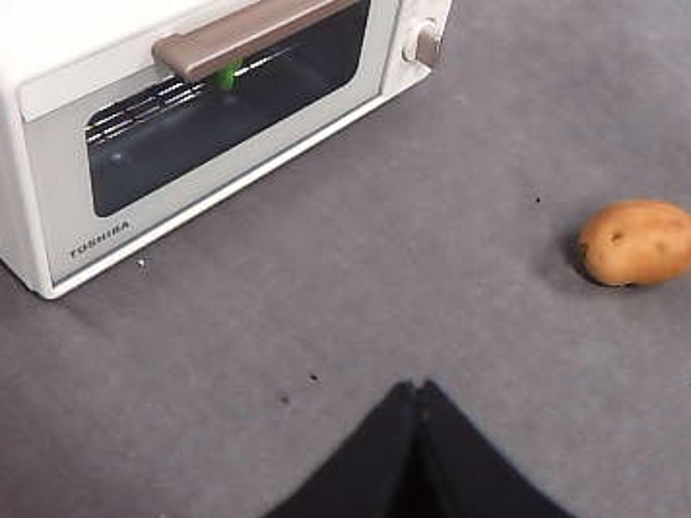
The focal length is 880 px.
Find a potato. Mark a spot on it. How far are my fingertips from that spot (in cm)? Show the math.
Where the fingertips would meet: pixel (421, 445), depth ~ 12.3 cm
Potato: pixel (639, 241), depth ~ 62.8 cm
Forward = object depth - fingertip depth = 62.8 - 12.3 = 50.5 cm
Right of the fingertips ~ 15.9 cm
Down from the fingertips ~ -2.4 cm
Straight-line distance = sqrt(forward**2 + right**2 + down**2) = sqrt(50.5**2 + 15.9**2 + (-2.4)**2) = 53.0 cm
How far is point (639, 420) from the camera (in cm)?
59.3
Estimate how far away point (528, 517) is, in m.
0.089
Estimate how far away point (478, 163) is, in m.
0.719
